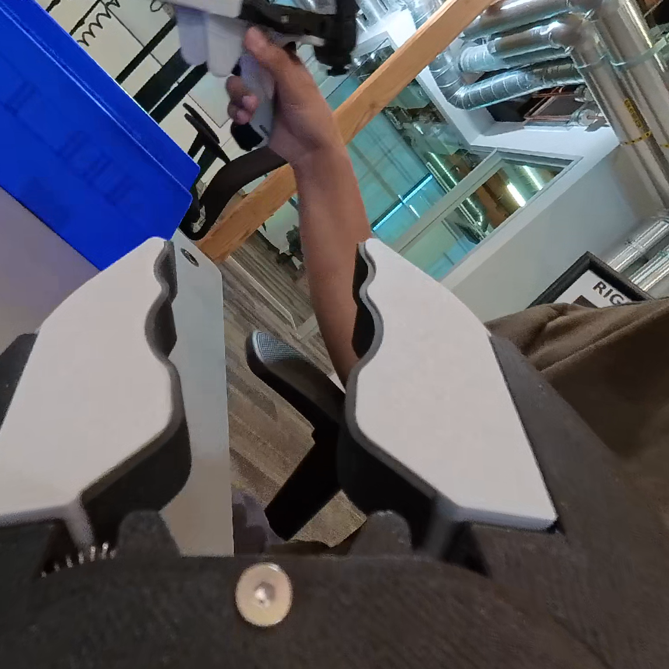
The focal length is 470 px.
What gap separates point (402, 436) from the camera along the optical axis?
7.6cm

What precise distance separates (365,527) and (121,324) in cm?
5.8

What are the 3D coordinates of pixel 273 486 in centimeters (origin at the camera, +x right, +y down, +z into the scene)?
(-27.4, 60.7, 201.6)

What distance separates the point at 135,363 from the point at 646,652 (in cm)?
7.6

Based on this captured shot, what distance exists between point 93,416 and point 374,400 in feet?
0.148

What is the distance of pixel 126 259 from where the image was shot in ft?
0.349

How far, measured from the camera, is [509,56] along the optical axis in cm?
299.8

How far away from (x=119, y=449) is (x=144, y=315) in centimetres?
3.2

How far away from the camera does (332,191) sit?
0.427 m

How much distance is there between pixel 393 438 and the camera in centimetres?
7.6

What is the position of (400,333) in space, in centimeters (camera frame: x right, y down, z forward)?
(1.2, -0.1, 9.5)

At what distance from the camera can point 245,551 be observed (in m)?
0.317

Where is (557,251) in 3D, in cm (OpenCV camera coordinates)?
(144.2, -58.3, 331.3)

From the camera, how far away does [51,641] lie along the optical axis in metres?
0.047

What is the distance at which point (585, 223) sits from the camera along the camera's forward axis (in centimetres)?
327.7

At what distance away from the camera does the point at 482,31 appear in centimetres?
294.1
